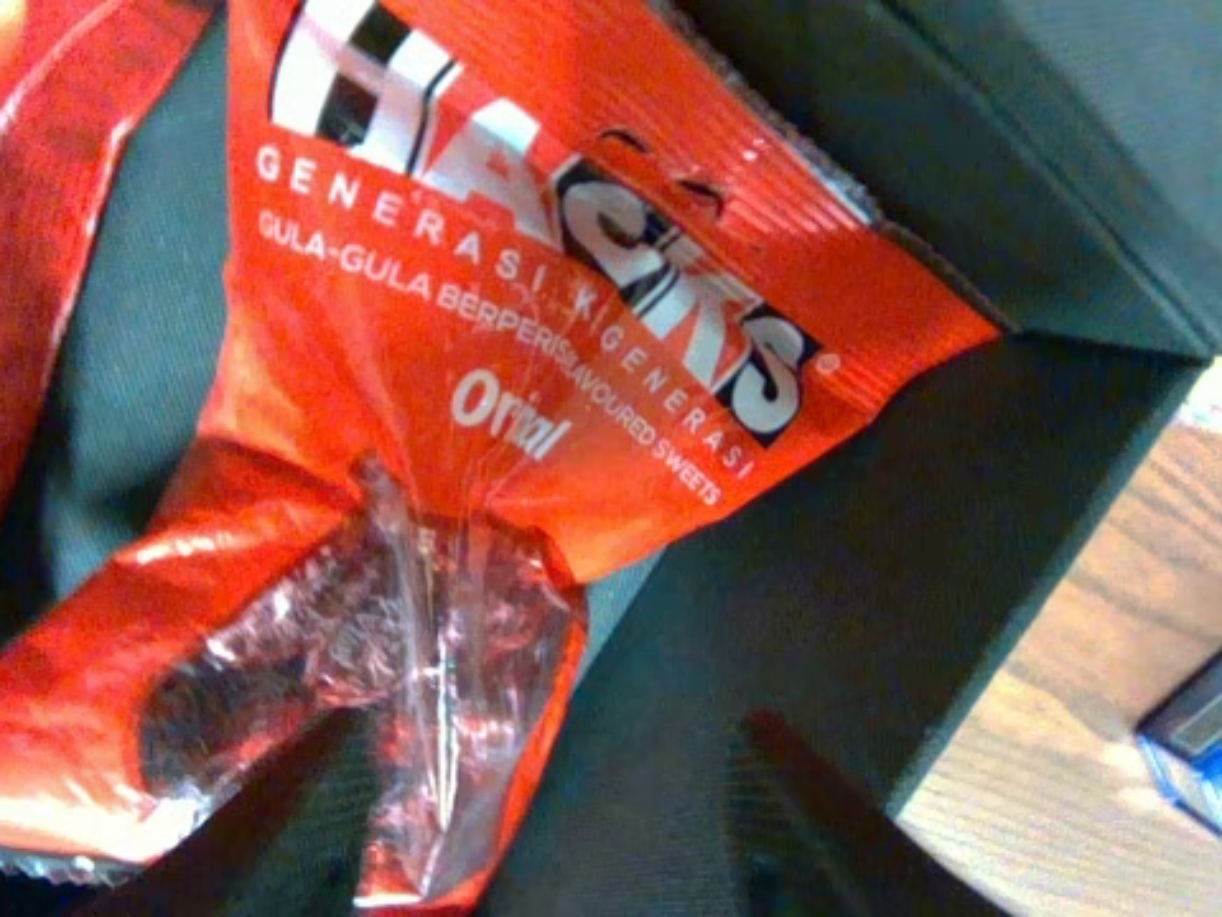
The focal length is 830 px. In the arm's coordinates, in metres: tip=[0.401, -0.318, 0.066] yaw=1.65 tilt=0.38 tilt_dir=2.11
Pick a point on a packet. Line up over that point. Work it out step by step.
Packet: at (581, 309)
Where the gripper would land: (469, 629)
Offset right in the image ≈ 0.019 m
Offset up in the image ≈ 0.046 m
Image right, in the arm's axes = (cos(yaw), sin(yaw)) = (cos(1.65), sin(1.65)) = (-0.079, 0.997)
Image up, in the arm's axes = (-sin(yaw), cos(yaw)) = (-0.997, -0.079)
Move = offset right × image right + offset up × image up = 0.019 × (-0.079, 0.997) + 0.046 × (-0.997, -0.079) = (-0.047, 0.015) m
Goal = tip + move = (0.401, -0.318) + (-0.047, 0.015) = (0.354, -0.303) m
Distance to move = √((-0.047)² + 0.015²) = 0.049 m
Already lined up (within 0.02 m)? 0.049 ≥ 0.02, so no
